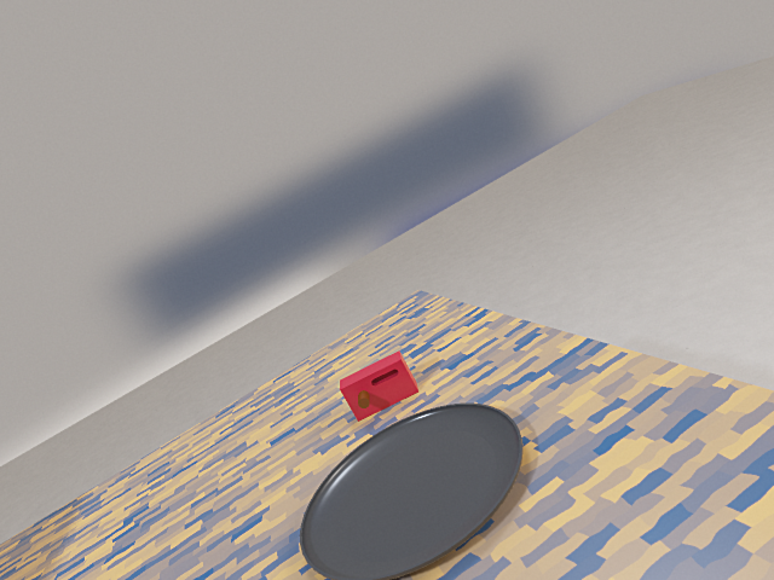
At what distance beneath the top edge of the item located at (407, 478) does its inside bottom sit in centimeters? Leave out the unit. 1.0
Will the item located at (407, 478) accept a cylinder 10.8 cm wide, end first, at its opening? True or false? True.
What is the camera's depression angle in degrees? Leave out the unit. 14
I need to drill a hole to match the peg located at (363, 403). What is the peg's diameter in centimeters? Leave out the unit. 1.1
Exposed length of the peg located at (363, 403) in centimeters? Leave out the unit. 1.7
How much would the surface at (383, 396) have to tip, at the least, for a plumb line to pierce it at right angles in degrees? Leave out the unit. 90
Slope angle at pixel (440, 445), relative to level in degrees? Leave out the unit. 0
